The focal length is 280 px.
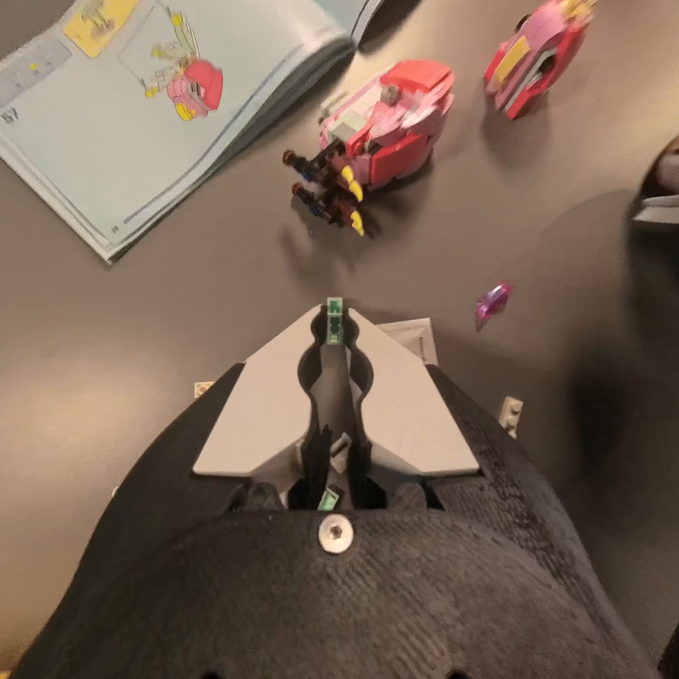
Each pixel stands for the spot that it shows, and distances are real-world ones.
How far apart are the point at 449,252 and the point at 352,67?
13.2cm

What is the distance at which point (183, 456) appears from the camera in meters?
0.067

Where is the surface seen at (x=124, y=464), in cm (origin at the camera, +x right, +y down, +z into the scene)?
(-11.0, 6.4, 14.6)

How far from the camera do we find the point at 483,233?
0.172 metres

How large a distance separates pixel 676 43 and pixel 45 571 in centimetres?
48.7

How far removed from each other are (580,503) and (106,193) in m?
0.313

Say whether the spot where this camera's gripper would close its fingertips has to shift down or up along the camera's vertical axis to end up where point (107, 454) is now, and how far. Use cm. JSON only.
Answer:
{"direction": "down", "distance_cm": 7.4}

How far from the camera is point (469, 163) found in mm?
176

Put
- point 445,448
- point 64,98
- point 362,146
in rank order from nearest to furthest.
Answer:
point 445,448 → point 362,146 → point 64,98

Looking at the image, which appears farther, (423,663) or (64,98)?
(64,98)

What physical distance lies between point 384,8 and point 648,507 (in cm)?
33.9

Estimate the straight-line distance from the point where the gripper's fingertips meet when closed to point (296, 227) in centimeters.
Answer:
5.7

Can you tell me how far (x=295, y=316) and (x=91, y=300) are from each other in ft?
0.362

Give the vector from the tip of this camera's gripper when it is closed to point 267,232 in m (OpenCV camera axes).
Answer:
(-0.042, -0.046, 0.012)

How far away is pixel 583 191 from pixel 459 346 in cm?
12.8

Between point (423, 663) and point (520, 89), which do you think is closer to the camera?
point (423, 663)

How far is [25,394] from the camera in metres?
0.147

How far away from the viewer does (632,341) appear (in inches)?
6.67

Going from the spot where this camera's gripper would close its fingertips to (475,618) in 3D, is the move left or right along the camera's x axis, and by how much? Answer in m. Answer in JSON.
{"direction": "right", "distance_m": 0.019}

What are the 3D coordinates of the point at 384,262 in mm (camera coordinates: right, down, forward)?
(26, -45, 166)

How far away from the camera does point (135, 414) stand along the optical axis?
149 millimetres

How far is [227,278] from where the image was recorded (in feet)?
0.525

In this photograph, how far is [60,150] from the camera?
0.160 m

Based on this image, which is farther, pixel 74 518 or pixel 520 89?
pixel 520 89

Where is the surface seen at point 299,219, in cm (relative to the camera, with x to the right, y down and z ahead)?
(-2.4, -7.0, 16.6)

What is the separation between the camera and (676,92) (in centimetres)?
18.9

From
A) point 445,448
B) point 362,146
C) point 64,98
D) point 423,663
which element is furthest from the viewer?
point 64,98
